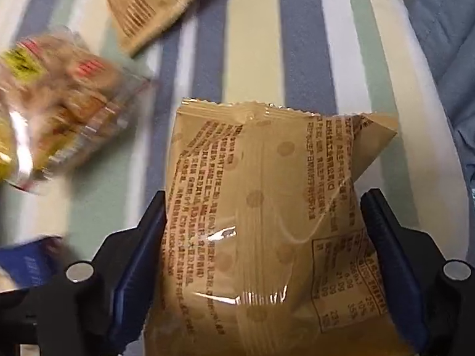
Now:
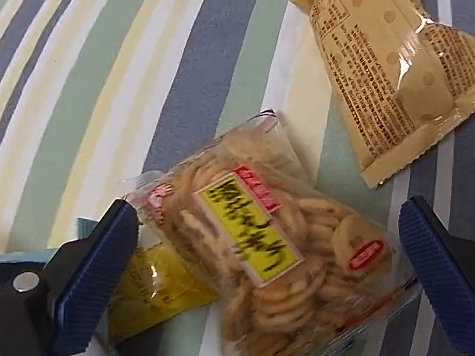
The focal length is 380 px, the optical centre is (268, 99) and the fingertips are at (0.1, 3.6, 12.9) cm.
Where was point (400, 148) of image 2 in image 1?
[147, 29]
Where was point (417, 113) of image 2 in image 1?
[155, 1]
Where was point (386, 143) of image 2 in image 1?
[136, 26]
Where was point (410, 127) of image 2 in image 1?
[151, 12]
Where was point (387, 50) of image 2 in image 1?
out of view
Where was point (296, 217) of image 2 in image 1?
[53, 59]
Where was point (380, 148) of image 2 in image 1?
[132, 31]
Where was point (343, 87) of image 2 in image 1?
[110, 0]
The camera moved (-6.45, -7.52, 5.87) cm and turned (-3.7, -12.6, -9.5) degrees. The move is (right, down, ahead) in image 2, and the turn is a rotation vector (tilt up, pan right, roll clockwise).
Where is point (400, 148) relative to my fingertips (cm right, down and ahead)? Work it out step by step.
Same point in image 1: (147, 29)
Lens distortion: too large to triangulate
Depth by eye ≈ 13.9 cm
Right of the camera ≈ 5.1 cm
Down from the camera ≈ 1.9 cm
Offset = (right, down, depth) - fingertips = (5.1, 1.9, 13.9) - (0.1, 3.6, 12.9) = (5.0, -1.7, 1.0) cm
Between the fingers? maybe
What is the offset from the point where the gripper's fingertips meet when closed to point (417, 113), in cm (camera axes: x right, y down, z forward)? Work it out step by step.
Same point in image 1: (155, 1)
Lens distortion: too large to triangulate
Depth by eye ≈ 13.5 cm
Right of the camera ≈ 5.6 cm
Down from the camera ≈ 0.5 cm
Offset = (right, down, depth) - fingertips = (5.6, 0.5, 13.5) - (0.1, 3.6, 12.9) = (5.5, -3.1, 0.6) cm
Between the fingers? no
